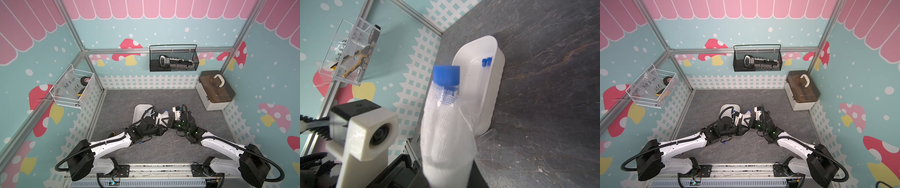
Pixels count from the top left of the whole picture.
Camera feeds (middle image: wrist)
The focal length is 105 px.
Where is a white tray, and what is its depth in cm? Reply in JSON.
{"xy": [497, 53], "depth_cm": 24.4}
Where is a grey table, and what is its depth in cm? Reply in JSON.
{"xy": [543, 84], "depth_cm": 20.2}
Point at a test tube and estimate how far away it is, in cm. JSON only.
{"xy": [447, 96], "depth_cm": 6.1}
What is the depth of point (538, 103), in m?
0.200
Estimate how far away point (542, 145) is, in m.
0.180
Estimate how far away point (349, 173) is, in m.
0.087
